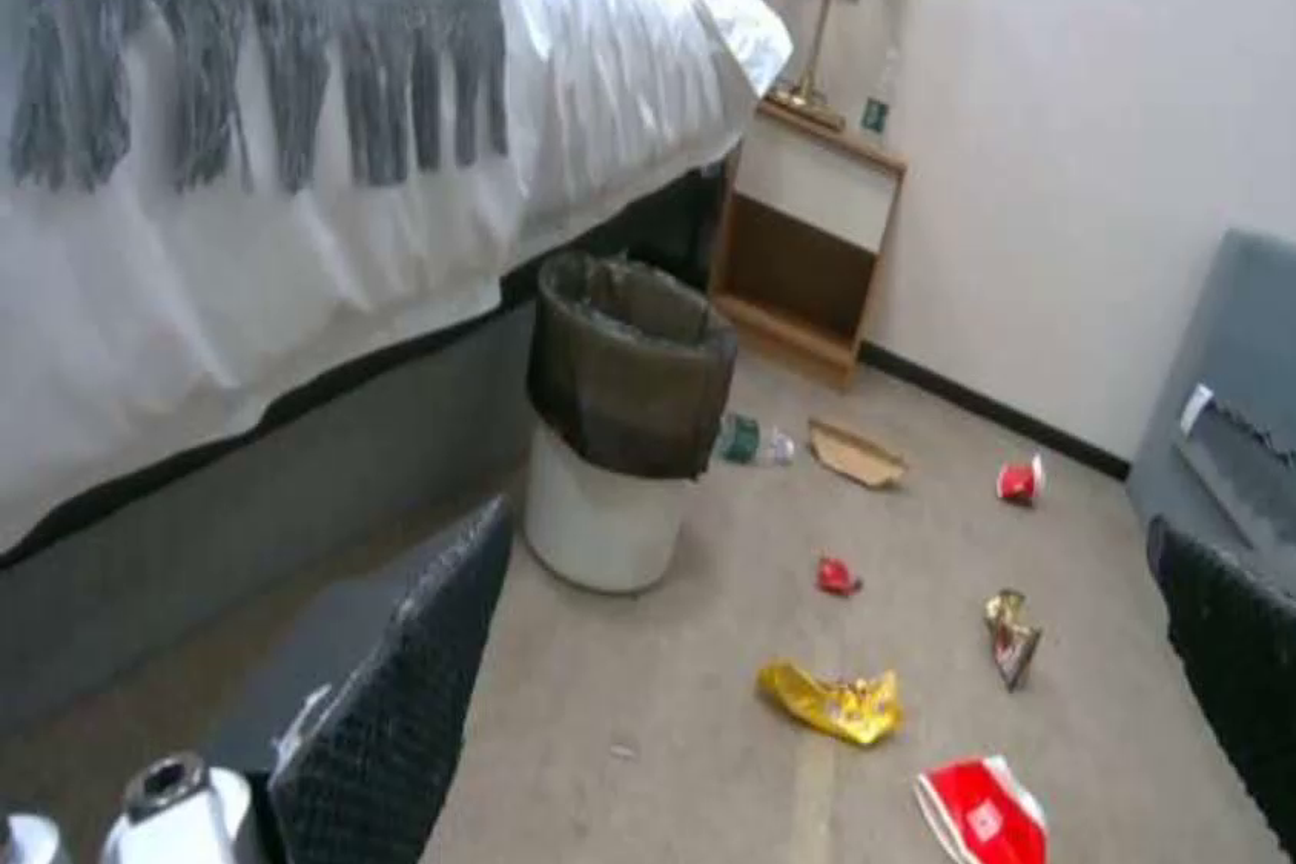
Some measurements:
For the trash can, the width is 20.6 cm.
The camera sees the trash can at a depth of 80.2 cm.
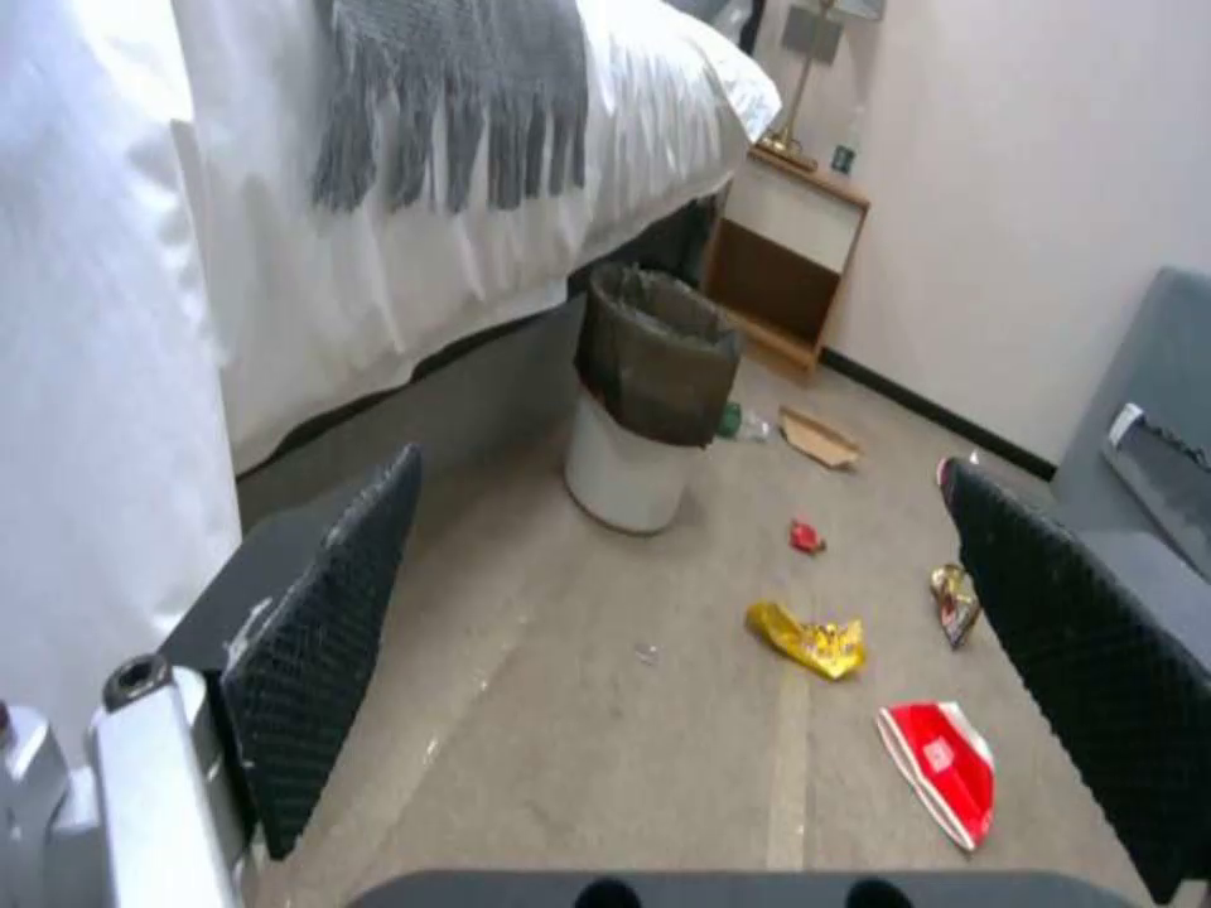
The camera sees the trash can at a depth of 84.0 cm.
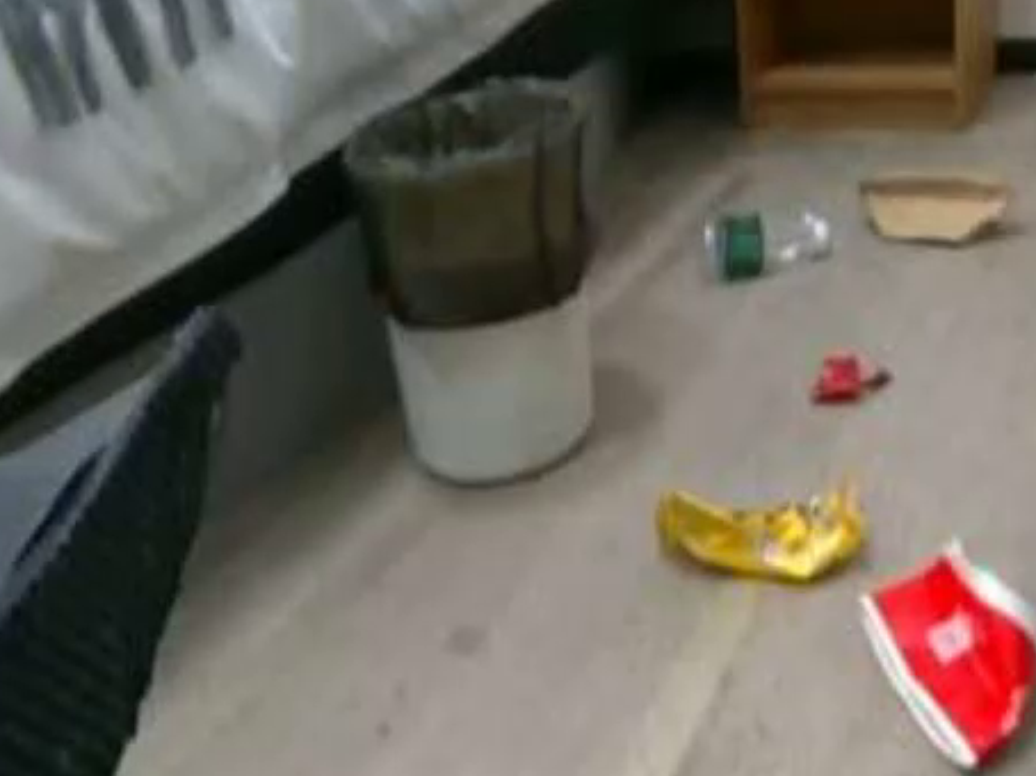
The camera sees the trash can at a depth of 101.1 cm.
